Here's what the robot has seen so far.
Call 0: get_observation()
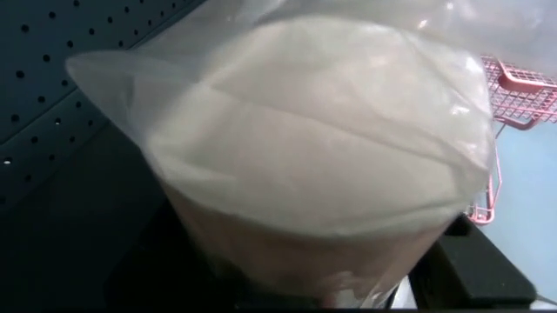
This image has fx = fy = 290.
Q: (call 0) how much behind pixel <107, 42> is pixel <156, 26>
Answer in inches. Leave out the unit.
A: 2.0
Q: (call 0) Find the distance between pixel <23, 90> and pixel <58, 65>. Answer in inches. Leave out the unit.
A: 1.4
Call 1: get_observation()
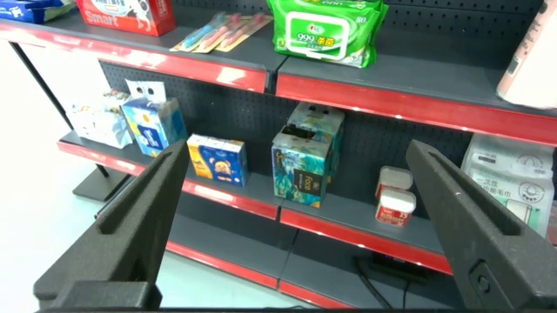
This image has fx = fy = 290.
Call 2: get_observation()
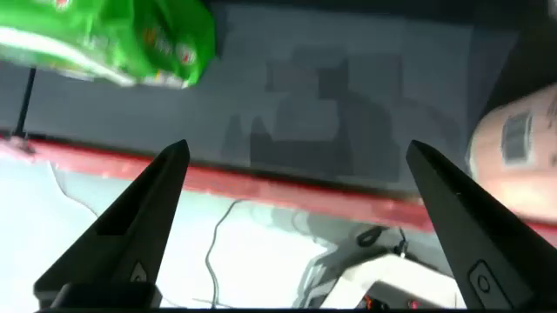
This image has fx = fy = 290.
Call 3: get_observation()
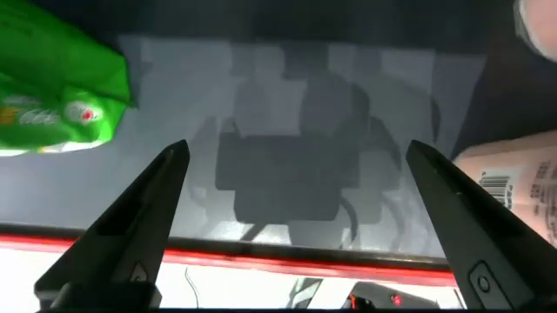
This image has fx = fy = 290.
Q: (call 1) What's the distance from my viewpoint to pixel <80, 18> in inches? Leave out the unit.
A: 28.4
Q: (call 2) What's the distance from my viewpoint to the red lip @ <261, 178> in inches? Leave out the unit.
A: 8.6
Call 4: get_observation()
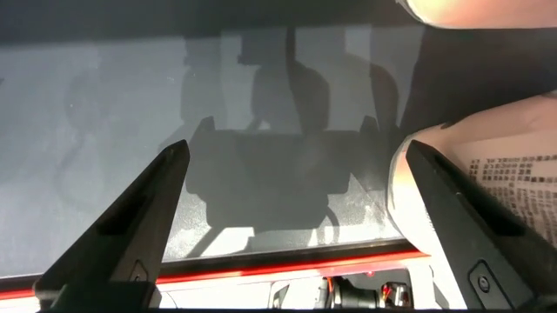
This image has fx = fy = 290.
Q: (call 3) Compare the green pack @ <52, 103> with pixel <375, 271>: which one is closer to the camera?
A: green pack @ <52, 103>
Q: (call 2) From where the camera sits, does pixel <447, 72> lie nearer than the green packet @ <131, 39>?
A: No
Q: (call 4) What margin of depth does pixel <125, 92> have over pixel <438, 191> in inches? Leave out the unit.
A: 2.6
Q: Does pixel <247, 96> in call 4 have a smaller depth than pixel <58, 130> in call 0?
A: Yes
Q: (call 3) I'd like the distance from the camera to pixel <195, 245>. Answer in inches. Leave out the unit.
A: 7.1
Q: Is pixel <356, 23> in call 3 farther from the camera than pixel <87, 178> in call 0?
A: No
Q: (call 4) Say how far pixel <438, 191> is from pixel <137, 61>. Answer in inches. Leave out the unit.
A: 6.6
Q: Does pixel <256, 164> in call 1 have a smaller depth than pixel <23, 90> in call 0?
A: No
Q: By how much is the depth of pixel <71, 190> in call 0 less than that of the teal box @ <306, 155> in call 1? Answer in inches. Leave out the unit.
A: 15.9
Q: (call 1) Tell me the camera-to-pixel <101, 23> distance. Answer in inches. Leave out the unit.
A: 26.8
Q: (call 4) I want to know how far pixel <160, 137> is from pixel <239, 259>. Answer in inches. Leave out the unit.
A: 3.3
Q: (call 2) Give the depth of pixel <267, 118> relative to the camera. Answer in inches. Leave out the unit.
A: 8.8
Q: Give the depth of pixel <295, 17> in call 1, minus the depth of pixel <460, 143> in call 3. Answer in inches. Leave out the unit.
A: 12.6
